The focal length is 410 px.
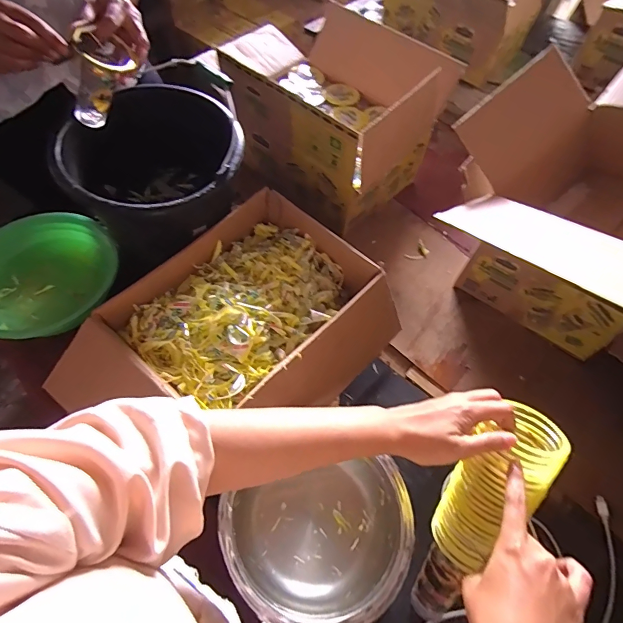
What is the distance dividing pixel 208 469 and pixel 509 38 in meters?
1.20

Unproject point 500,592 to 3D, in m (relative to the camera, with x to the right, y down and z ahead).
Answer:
(0.134, 0.200, 0.311)

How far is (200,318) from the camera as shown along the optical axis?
57.4 cm

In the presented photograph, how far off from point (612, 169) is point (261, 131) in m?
0.60

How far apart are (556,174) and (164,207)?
2.196 ft

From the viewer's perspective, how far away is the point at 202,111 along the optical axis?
68.2 cm

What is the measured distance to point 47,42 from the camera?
0.47 metres

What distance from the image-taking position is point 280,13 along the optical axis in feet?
5.38

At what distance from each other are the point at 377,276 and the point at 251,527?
377 mm

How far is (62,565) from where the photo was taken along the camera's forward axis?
0.21 meters

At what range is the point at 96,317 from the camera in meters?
0.54

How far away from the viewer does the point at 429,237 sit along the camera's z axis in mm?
828

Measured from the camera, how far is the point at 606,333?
25.45 inches

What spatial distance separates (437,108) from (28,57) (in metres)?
0.65

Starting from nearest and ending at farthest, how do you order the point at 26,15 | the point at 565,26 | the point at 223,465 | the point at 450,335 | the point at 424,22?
1. the point at 223,465
2. the point at 26,15
3. the point at 450,335
4. the point at 424,22
5. the point at 565,26

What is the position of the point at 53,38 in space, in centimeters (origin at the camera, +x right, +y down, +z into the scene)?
(-31.5, -33.2, 46.5)

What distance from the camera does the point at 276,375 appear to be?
52.7 cm

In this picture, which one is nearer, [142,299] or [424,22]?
[142,299]

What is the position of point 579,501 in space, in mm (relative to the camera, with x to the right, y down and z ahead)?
(368, 261, 600)

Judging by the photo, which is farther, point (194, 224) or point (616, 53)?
point (616, 53)

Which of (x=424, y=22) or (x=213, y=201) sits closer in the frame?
(x=213, y=201)

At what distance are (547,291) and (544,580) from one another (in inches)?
18.43

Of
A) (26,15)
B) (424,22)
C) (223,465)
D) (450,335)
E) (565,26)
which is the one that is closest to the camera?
(223,465)
